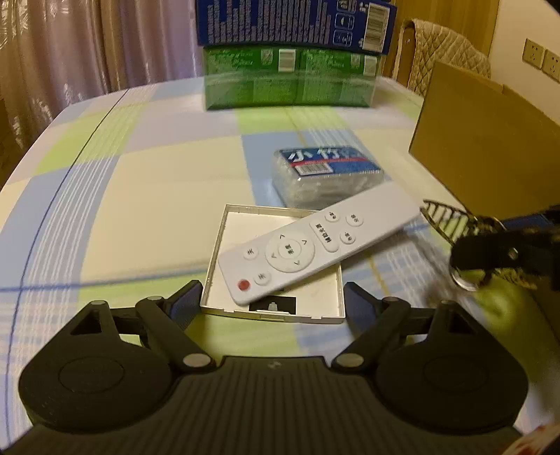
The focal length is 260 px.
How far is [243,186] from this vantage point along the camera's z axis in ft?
0.753

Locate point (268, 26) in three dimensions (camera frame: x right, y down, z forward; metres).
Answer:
(-0.007, -0.246, 0.262)

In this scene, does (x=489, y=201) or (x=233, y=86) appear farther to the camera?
(x=233, y=86)

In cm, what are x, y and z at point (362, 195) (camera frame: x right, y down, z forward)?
(6.4, -1.9, 18.2)

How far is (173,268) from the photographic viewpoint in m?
0.168

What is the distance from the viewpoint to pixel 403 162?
278 mm

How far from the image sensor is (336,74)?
0.327m

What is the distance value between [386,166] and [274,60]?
0.198 meters

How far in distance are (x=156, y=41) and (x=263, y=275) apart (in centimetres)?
129.2

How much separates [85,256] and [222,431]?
0.189m

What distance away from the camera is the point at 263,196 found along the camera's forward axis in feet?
0.725

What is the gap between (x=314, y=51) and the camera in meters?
0.300

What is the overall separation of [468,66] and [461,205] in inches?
24.78

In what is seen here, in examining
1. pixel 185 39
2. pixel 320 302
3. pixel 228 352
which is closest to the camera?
pixel 228 352

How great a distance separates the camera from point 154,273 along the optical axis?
0.163 meters

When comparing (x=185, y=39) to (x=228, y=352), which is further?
(x=185, y=39)

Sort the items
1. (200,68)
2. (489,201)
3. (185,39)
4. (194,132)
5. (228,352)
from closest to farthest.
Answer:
1. (228,352)
2. (489,201)
3. (194,132)
4. (185,39)
5. (200,68)

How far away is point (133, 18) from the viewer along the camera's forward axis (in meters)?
0.784

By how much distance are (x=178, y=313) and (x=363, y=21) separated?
395 mm

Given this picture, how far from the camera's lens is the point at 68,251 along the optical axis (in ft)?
0.546

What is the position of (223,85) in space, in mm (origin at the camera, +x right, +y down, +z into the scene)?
(-67, -183, 312)

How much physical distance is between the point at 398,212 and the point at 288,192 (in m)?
0.083

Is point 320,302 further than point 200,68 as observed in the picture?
No
